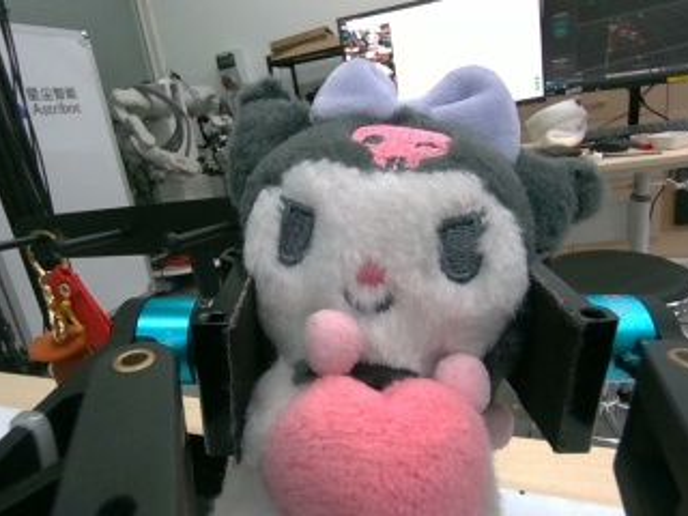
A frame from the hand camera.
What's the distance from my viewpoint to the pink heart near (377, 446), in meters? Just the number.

0.05

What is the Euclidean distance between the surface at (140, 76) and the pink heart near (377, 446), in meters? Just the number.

3.87

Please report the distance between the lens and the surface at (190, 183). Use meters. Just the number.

2.78

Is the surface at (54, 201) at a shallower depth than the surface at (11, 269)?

nope

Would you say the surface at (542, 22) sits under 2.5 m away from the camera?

yep

